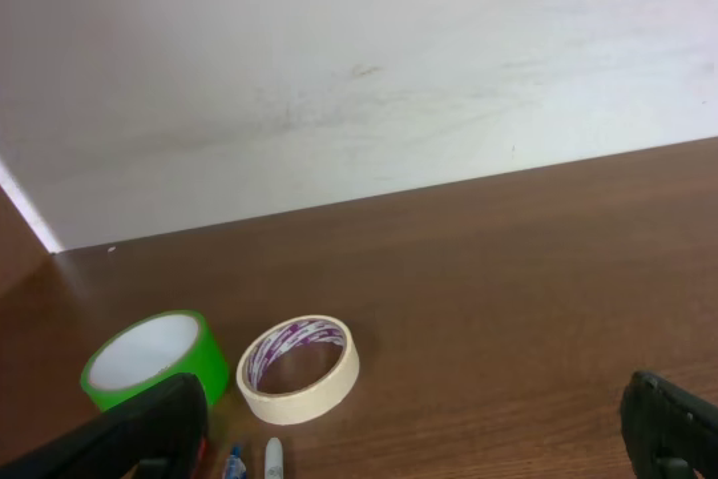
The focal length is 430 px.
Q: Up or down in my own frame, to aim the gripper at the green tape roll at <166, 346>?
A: down
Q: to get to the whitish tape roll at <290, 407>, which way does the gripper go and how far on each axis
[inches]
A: left by 3.5 in, down by 6.4 in, forward by 5.7 in
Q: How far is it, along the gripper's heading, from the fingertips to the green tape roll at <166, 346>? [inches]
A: approx. 8.4 in
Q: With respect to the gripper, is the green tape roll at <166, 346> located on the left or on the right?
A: left
